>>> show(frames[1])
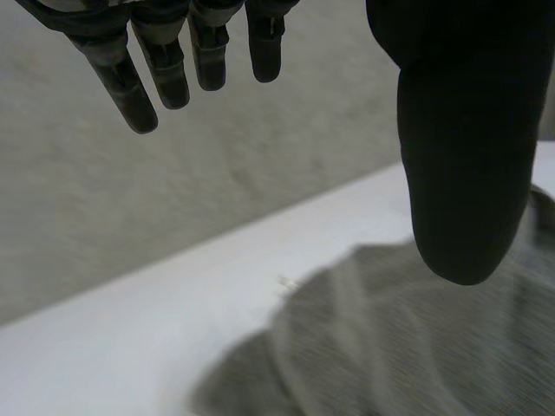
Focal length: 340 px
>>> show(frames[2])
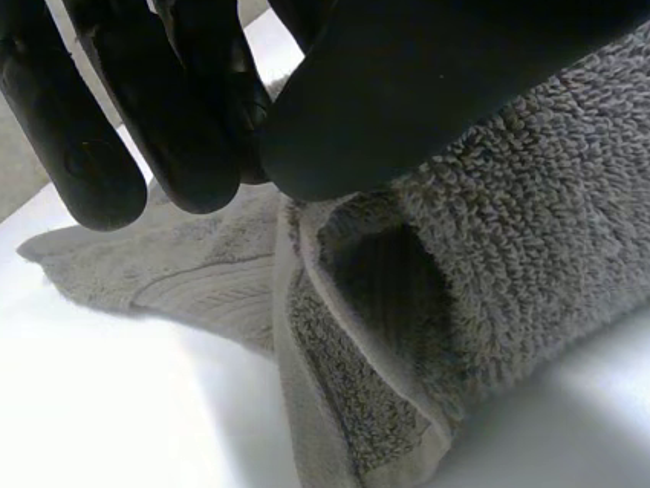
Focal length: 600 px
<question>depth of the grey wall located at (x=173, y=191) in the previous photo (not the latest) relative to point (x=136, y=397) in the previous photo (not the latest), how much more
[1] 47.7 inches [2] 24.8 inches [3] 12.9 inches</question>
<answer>[3] 12.9 inches</answer>
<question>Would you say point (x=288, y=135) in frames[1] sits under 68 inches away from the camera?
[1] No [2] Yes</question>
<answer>[2] Yes</answer>
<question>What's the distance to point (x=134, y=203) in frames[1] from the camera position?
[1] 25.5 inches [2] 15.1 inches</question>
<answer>[1] 25.5 inches</answer>
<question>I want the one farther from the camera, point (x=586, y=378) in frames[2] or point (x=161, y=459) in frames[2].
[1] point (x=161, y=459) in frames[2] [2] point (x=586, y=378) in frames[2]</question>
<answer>[1] point (x=161, y=459) in frames[2]</answer>
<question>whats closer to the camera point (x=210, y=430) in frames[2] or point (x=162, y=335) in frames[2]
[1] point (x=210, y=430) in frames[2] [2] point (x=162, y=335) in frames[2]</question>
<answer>[1] point (x=210, y=430) in frames[2]</answer>
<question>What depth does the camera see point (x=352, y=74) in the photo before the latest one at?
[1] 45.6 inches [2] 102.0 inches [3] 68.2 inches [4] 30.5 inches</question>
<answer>[4] 30.5 inches</answer>
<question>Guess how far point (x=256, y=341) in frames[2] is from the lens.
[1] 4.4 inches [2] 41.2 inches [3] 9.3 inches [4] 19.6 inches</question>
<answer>[3] 9.3 inches</answer>
